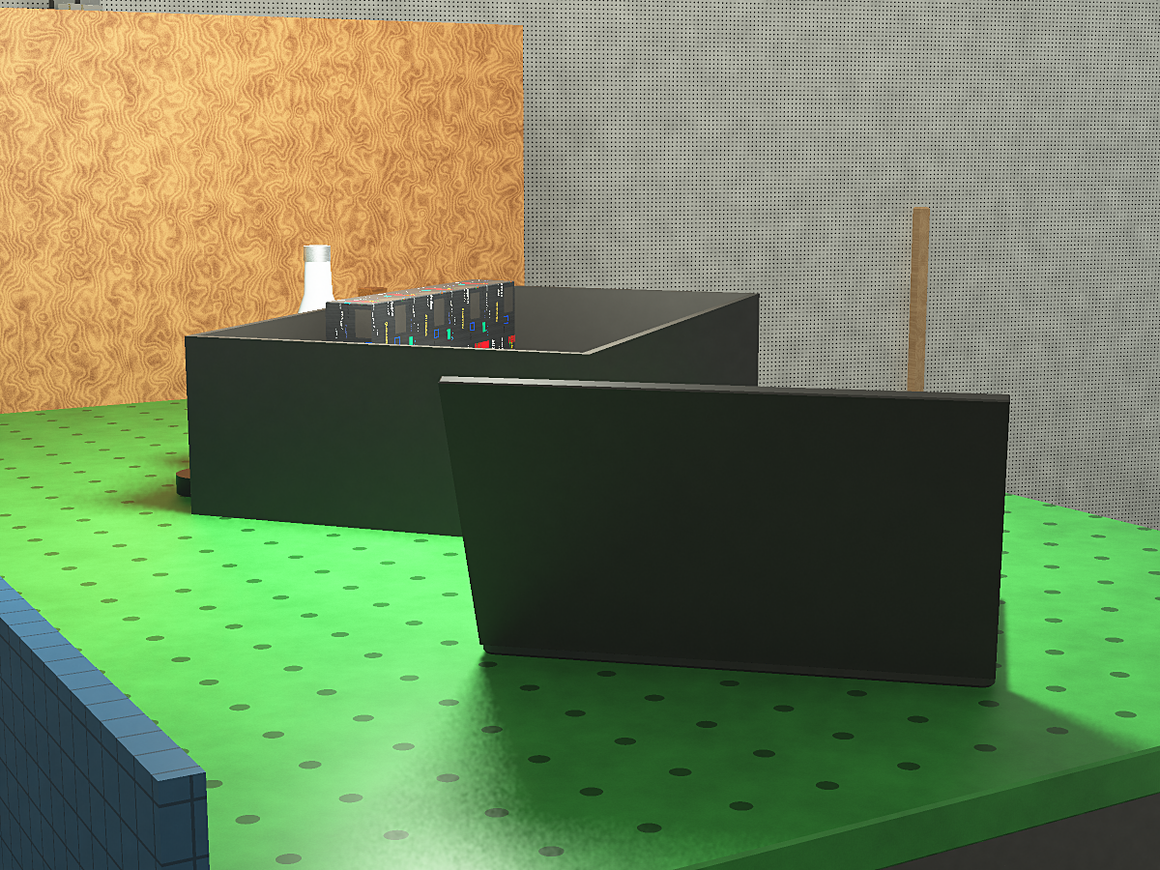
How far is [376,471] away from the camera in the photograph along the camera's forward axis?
1.582 m

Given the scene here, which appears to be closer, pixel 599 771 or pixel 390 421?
pixel 599 771

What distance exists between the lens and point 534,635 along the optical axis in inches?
47.14

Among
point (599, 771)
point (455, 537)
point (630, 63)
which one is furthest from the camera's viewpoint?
point (630, 63)

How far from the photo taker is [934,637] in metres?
1.127

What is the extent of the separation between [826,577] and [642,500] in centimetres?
12.8

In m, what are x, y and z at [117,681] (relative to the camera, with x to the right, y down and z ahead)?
(-0.306, 0.163, 1.156)

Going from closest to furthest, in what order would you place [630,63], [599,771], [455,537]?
[599,771], [455,537], [630,63]

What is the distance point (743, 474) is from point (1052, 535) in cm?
58.7

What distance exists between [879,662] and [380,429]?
58.9 centimetres

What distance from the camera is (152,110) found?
228.6 cm

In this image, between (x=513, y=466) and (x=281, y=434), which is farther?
(x=281, y=434)

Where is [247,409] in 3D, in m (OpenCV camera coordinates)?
(-0.307, -0.024, 1.618)

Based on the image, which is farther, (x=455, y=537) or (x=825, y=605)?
(x=455, y=537)

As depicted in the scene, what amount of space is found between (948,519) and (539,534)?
26.3 cm

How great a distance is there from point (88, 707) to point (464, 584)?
24.44 inches

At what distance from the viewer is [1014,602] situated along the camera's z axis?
1347mm

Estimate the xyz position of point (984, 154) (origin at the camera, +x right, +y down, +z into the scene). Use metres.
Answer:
(1.059, -0.735, 4.573)

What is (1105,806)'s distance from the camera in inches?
39.96

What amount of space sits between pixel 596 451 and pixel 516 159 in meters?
1.530

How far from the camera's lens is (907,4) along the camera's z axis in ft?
14.581

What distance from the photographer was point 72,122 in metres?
2.236

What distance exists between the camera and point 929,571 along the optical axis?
3.605 feet
